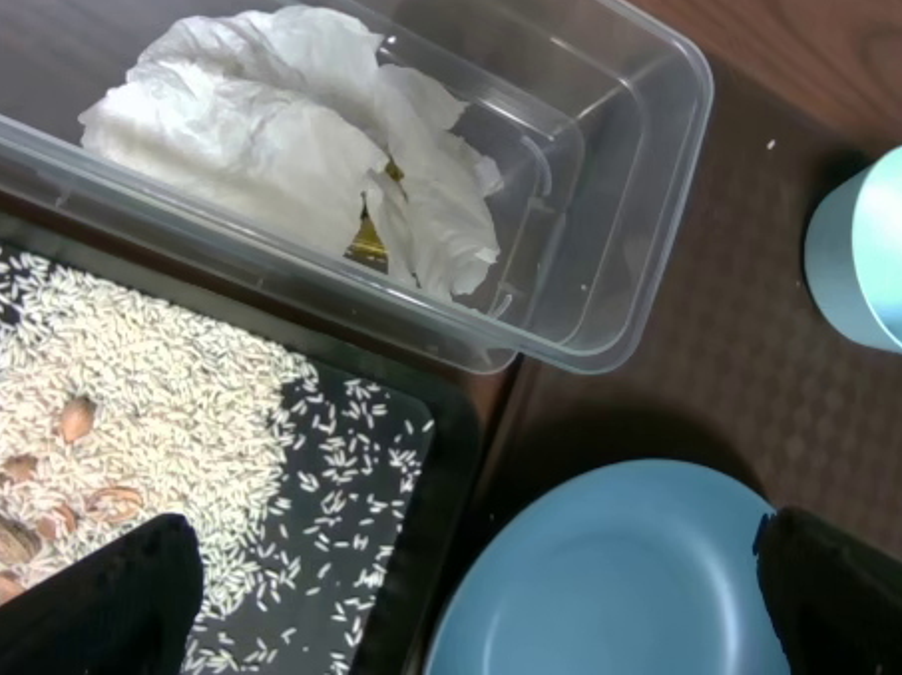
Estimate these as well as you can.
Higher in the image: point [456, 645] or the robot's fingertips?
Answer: the robot's fingertips
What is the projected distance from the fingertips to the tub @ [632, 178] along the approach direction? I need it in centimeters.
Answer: 19.7 centimeters
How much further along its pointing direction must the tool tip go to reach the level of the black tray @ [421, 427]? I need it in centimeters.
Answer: 17.4 centimeters
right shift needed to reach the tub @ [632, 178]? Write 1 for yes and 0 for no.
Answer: 1
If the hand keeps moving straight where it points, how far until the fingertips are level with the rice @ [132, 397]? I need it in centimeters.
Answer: 14.9 centimeters
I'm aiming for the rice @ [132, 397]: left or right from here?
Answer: left
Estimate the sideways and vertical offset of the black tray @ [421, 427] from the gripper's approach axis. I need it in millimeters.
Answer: left: 24 millimeters and down: 104 millimeters
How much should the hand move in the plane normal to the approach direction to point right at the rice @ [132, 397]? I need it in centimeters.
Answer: left: 13.8 centimeters and down: 7.2 centimeters
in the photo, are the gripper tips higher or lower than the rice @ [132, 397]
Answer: lower
